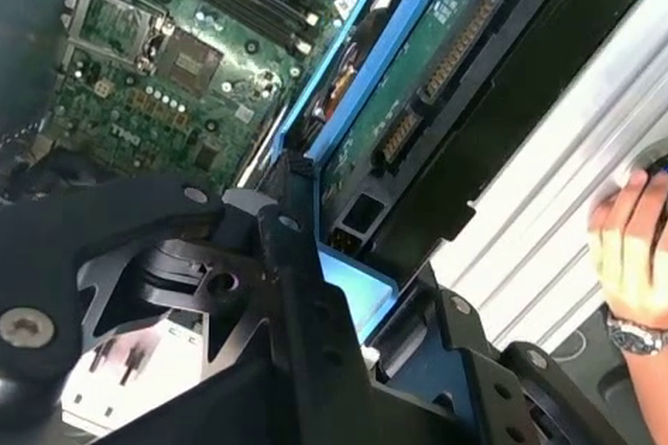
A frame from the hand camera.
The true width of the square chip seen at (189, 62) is 4 centimetres.
